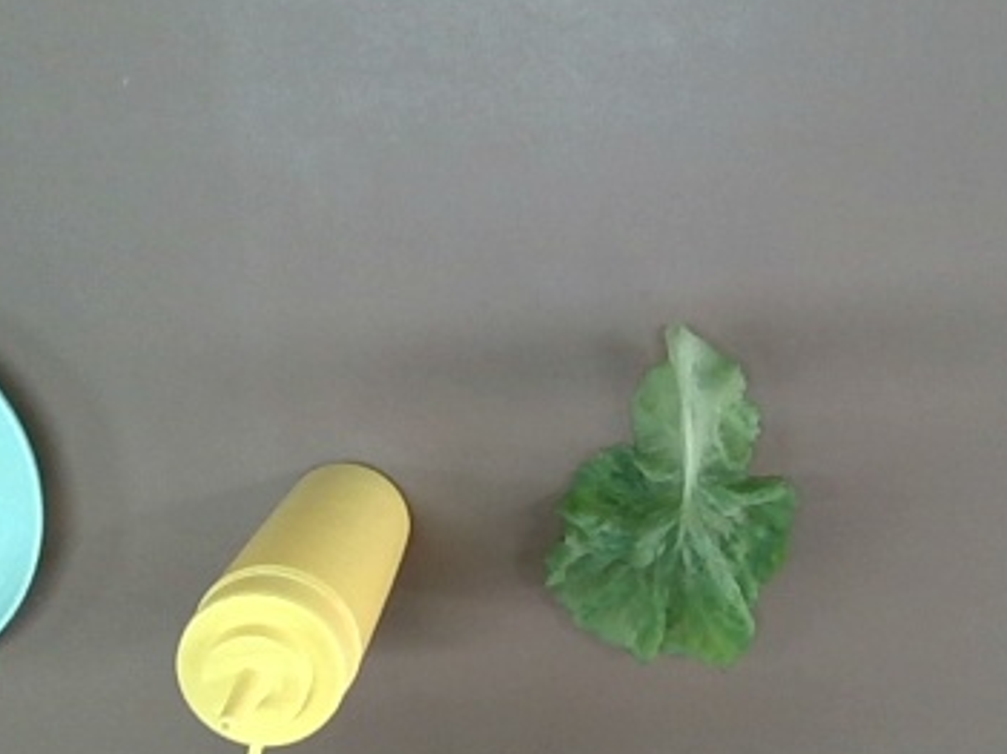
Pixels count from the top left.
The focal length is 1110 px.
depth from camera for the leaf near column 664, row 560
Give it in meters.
0.547 meters
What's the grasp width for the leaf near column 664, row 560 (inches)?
4.3 inches
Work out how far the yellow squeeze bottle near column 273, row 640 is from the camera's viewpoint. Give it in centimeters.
38.8 centimeters
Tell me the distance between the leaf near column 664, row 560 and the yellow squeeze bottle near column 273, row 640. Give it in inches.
8.6 inches
